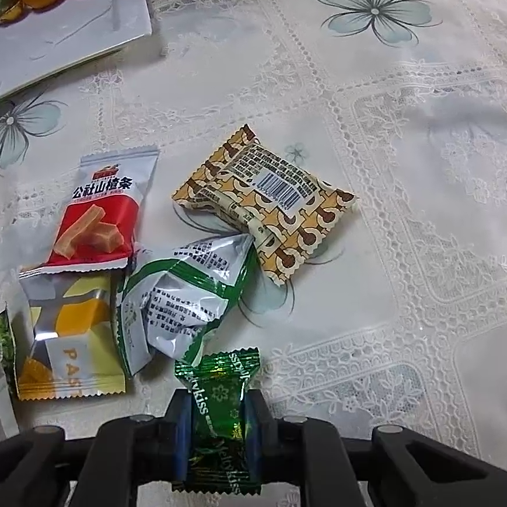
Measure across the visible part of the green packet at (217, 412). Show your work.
True size ≈ 4.4 cm
Edge pixels: (217, 353), (217, 492)
Size in the image = 492 - 353 = 139 px
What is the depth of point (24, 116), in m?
0.255
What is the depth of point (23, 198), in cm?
23.6
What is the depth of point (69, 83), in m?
0.253
